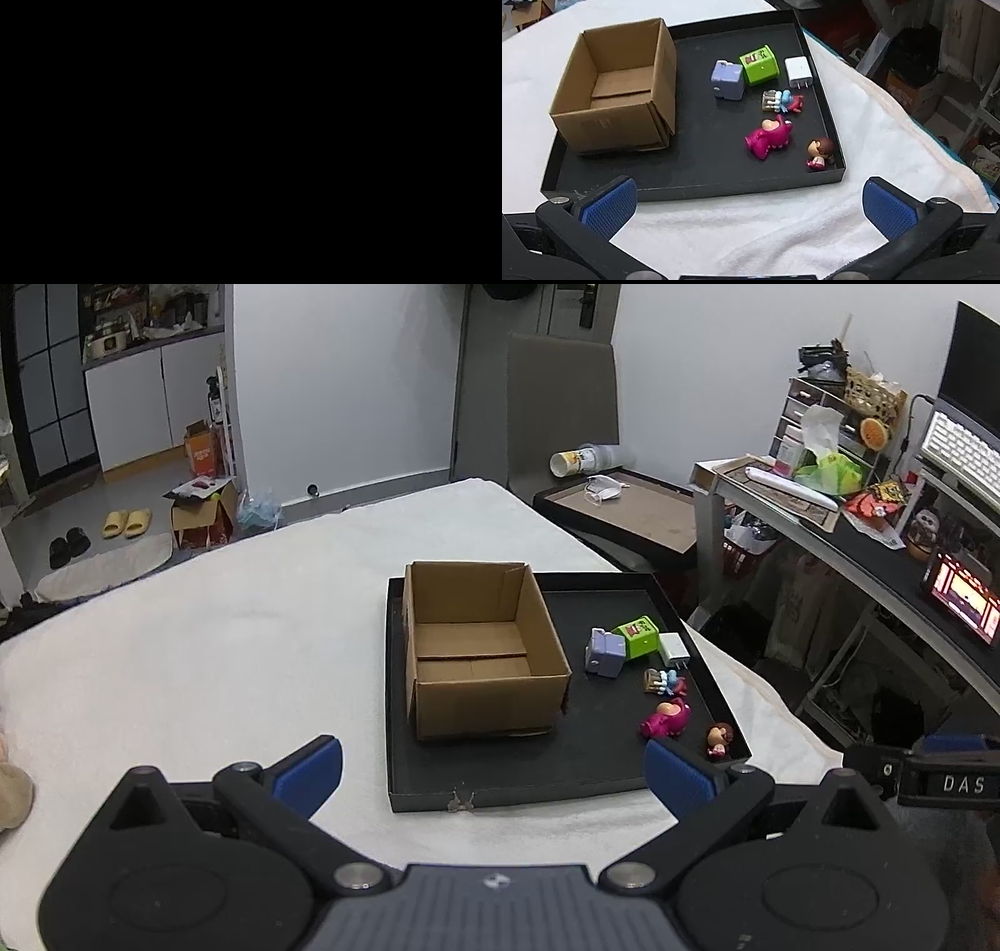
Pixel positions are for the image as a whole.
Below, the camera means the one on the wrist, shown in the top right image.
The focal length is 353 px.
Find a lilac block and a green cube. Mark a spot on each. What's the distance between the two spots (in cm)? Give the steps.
Lilac block: at (727, 79), depth ~ 48.5 cm
Green cube: at (760, 64), depth ~ 49.7 cm
Gap in the image plane ~ 5.1 cm
Depth gap = 49.7 - 48.5 = 1.2 cm
Total distance = sqrt(gap in the image plane**2 + depth gap**2) = sqrt(5.1**2 + 1.2**2) = 5.2 cm
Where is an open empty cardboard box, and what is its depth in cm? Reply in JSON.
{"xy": [618, 92], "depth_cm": 52.7}
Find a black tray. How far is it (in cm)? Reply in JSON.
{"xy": [691, 187], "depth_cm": 38.4}
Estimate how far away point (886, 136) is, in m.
0.43
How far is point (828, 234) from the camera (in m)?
0.35
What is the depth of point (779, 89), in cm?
51.6
